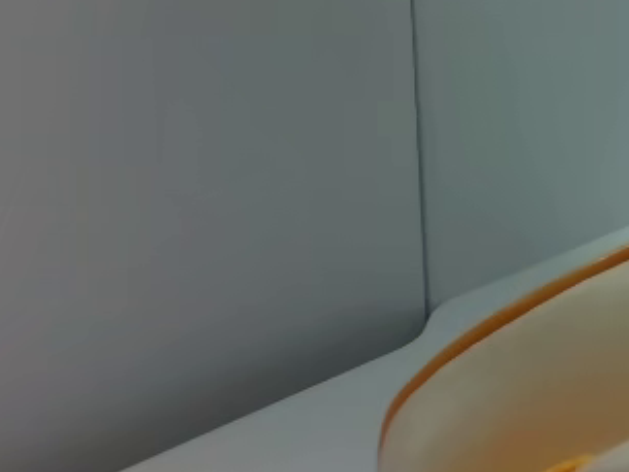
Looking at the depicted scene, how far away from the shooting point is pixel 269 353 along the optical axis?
54.2 cm

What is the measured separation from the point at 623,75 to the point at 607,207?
0.251ft

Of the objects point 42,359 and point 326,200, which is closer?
point 42,359

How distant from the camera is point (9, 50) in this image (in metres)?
0.43

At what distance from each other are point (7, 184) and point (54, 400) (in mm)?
83

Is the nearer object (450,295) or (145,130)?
(145,130)

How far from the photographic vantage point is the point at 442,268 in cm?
61.4

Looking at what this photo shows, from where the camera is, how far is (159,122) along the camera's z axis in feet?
1.58

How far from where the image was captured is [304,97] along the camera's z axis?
53.2 centimetres

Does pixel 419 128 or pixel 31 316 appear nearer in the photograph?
pixel 31 316

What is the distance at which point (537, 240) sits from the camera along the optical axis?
2.188 feet

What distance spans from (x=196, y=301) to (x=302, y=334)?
0.06 meters

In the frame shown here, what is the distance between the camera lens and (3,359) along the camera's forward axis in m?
0.46

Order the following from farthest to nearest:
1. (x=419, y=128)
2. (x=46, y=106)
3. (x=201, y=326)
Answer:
1. (x=419, y=128)
2. (x=201, y=326)
3. (x=46, y=106)

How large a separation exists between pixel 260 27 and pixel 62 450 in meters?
0.18

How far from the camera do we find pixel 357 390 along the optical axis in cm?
53.1

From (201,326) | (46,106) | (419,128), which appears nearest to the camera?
(46,106)

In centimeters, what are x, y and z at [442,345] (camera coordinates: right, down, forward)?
(5.8, 5.0, 57.1)

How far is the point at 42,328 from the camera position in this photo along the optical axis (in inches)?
18.24

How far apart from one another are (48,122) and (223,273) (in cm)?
10.3

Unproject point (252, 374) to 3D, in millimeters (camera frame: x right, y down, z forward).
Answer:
(-25, 58, 537)

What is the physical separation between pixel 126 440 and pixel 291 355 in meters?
0.09

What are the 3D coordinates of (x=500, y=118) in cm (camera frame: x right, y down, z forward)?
(9.4, -5.9, 62.9)
